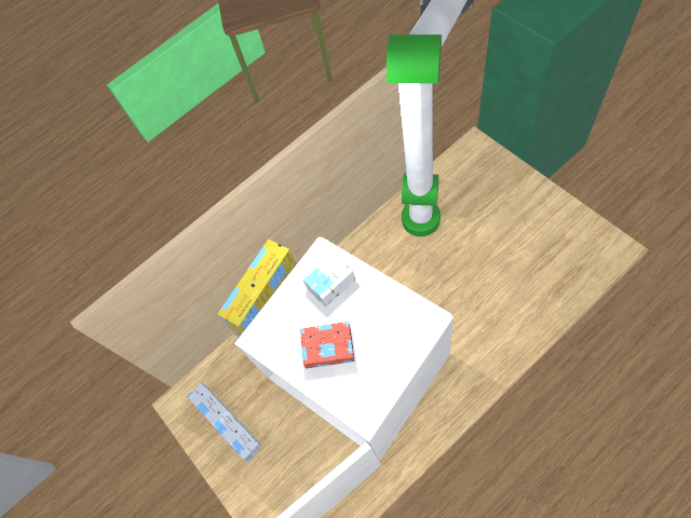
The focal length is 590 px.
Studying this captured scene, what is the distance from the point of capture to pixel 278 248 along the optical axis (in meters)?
1.174

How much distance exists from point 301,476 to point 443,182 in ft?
2.590

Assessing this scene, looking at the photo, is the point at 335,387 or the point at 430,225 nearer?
the point at 335,387

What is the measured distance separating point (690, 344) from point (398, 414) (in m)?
1.541

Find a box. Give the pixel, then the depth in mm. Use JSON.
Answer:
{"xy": [329, 280], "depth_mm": 1106}

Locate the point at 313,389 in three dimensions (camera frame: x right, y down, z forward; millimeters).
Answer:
(-58, 236, 1066)

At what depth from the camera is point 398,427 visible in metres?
1.232

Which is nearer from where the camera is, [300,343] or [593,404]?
[300,343]

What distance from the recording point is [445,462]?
6.892ft

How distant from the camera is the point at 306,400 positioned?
1307 millimetres

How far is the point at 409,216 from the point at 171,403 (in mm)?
721

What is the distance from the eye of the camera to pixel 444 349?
1.201m

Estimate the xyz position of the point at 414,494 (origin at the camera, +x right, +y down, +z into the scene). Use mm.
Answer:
(239, 825, 2067)

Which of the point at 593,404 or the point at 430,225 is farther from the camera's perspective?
the point at 593,404

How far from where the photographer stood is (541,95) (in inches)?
72.64

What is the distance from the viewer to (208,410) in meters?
1.296

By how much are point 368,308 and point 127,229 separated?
75.52 inches

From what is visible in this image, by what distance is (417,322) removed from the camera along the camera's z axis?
1.097 metres
